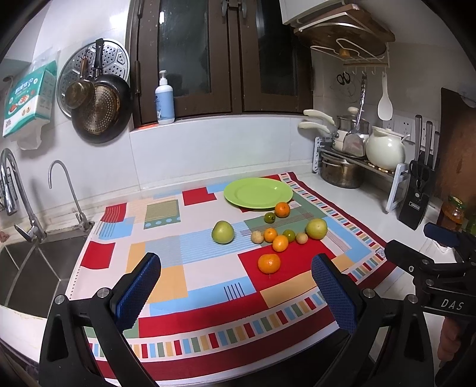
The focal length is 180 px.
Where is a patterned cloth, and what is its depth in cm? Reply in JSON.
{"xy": [167, 268], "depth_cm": 33.2}
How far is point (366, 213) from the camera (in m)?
0.466
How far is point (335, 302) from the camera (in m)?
0.071
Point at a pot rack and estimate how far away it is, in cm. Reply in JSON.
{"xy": [351, 155], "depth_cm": 55.8}
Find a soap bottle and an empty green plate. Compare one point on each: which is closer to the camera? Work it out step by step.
Soap bottle: at (164, 100), depth ≈ 48.7 cm
Empty green plate: at (258, 193), depth ≈ 60.4 cm
Compare the depths: 48.7 < 60.4
Answer: soap bottle
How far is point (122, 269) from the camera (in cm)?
31.7
